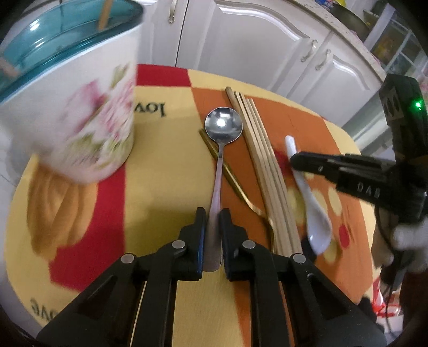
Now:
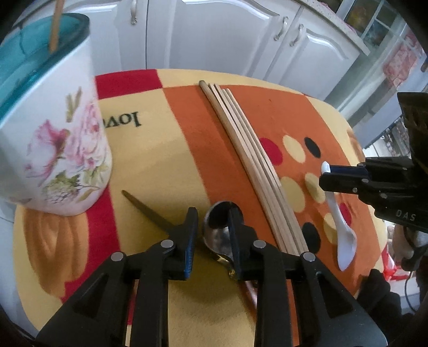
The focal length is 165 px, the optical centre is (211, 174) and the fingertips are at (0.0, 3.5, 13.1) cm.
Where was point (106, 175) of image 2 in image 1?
[125, 154]
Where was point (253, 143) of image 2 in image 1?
[268, 152]
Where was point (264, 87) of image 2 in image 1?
[285, 104]
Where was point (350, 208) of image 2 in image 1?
[349, 231]
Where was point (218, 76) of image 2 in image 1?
[244, 86]
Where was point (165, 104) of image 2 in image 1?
[192, 102]
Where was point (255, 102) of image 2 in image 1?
[275, 116]
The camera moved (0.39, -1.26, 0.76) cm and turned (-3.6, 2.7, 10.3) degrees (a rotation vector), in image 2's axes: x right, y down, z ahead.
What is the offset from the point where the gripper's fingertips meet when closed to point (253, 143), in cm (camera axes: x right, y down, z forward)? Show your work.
Same point in image 1: (268, 152)
Lens distortion: small
With the camera's turn undone = (268, 152) rotated by (3.6, -2.7, -10.3) degrees = (254, 133)
Parallax in y = 133 - 143 = -10 px
Pixels from centre = 133 - 174 = -41 px
Depth = (focal length × move down - pixels from centre × move ahead) / parallax = (165 × (-1.26) - (-41) × 0.76) / (-10) = (-207.9 - (-31.16)) / (-10) = -176.74 / (-10) = 17.7 cm
Right of the camera ≈ 4.7 cm
Down from the camera ≈ -3.5 cm
Offset = (right, down, depth) - fingertips = (4.7, -3.5, 17.7) - (0.0, 3.5, 13.1) = (4.7, -7.0, 4.6) cm
Between the fingers? no
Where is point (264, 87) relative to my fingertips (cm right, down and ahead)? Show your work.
Same point in image 1: (285, 104)
Lens distortion: too large to triangulate
Estimated depth ≈ 23.8 cm
Right of the camera ≈ 8.8 cm
Down from the camera ≈ -14.7 cm
Offset = (right, down, depth) - fingertips = (8.8, -14.7, 23.8) - (0.0, 3.5, 13.1) = (8.8, -18.2, 10.7) cm
Between the fingers? no
